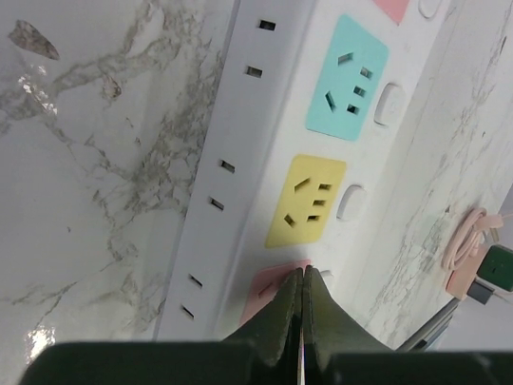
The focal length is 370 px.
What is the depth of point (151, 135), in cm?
11.0
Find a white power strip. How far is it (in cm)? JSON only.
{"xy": [282, 40], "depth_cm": 10.1}
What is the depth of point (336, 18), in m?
0.104
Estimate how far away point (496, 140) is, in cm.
43.7
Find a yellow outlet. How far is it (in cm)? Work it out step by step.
Position in the image: (313, 180)
Endpoints: (291, 244), (321, 158)
Apparent size = sqrt((321 - 291)**2 + (244 - 158)**2) = 91 px
Actual size ~ 3.3 cm
Depth = focal length * actual size / apparent size = 370 * 3.3 / 91 = 13.4 cm
